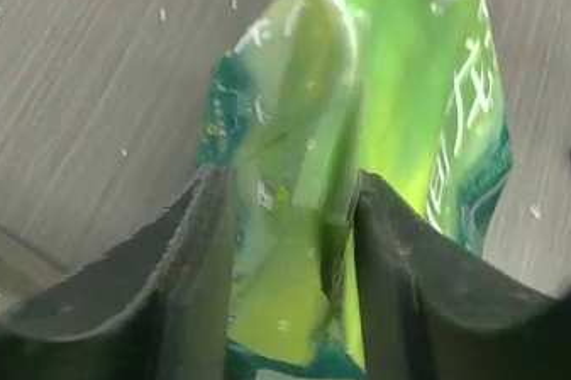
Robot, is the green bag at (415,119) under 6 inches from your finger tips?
yes
